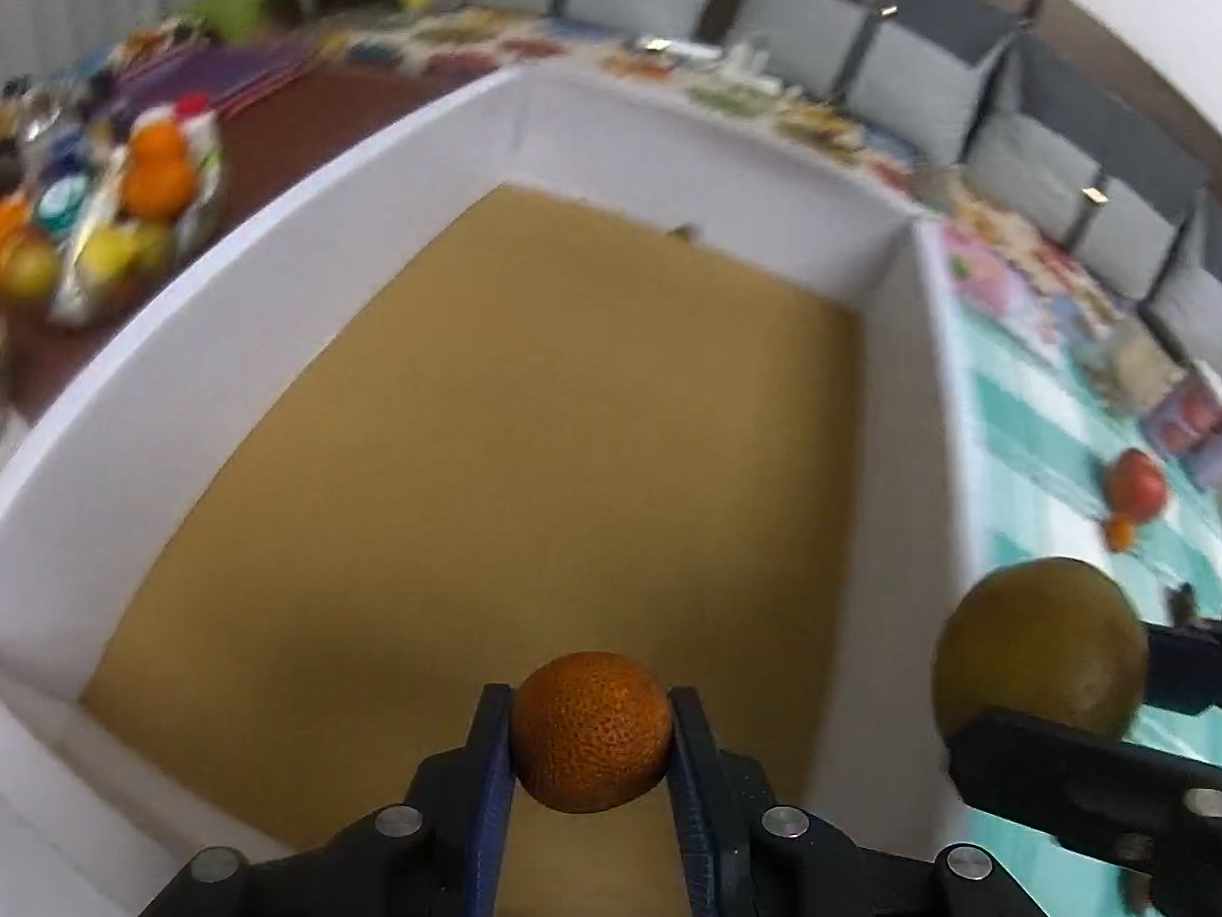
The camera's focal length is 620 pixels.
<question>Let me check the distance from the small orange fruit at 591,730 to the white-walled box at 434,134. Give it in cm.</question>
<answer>32.3</answer>
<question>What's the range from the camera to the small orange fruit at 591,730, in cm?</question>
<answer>10.3</answer>
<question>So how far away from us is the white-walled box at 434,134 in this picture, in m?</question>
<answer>0.280</answer>
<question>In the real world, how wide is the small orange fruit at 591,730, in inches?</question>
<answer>1.1</answer>
